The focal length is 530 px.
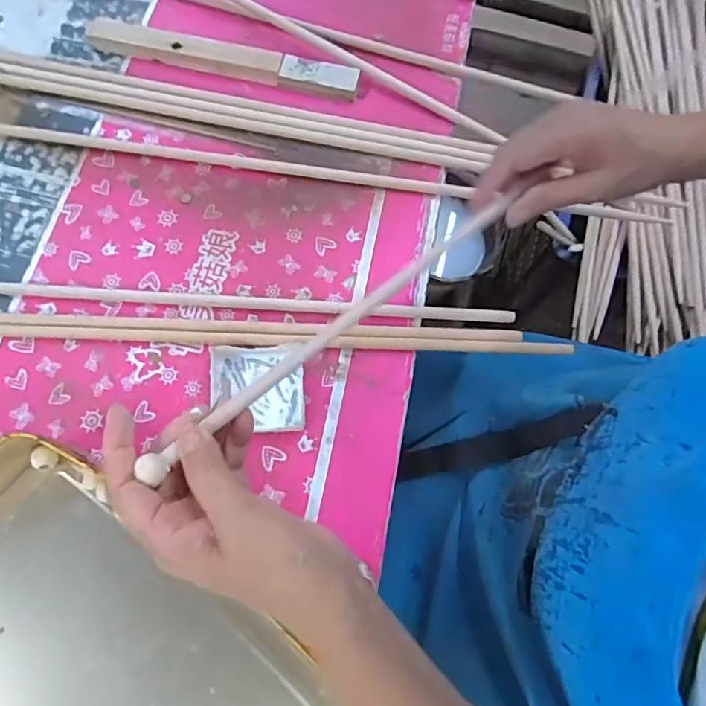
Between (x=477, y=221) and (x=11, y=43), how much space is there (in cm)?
54.1

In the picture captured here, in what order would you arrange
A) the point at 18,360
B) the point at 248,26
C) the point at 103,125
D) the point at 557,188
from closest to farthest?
the point at 557,188 → the point at 18,360 → the point at 103,125 → the point at 248,26

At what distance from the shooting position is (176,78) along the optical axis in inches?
21.20

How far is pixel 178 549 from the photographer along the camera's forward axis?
262 millimetres

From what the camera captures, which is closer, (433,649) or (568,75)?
(433,649)

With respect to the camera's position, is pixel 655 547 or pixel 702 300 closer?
pixel 655 547

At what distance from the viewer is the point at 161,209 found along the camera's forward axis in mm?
492

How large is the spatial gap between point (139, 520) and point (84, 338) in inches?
9.19

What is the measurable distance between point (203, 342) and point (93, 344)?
95 millimetres

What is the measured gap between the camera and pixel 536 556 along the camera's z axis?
373 mm

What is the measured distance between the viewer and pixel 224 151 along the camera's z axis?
0.513 meters

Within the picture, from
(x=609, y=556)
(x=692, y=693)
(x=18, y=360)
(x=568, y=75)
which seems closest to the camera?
(x=692, y=693)

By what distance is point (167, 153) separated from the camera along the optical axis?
0.510m

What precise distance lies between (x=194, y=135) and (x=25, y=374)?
0.281 meters

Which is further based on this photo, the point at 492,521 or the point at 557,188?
the point at 492,521

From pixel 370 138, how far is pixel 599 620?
44.3 centimetres

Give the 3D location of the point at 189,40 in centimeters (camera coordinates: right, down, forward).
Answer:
(-17.3, -32.7, 54.1)

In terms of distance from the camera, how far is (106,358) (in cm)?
43.9

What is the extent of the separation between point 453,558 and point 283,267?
303mm

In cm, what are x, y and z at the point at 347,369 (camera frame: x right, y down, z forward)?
(-0.6, 1.4, 45.5)

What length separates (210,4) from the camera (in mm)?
576

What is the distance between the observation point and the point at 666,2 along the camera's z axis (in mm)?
923

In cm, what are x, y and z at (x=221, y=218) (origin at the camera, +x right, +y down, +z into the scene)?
(-12.6, -12.8, 49.4)
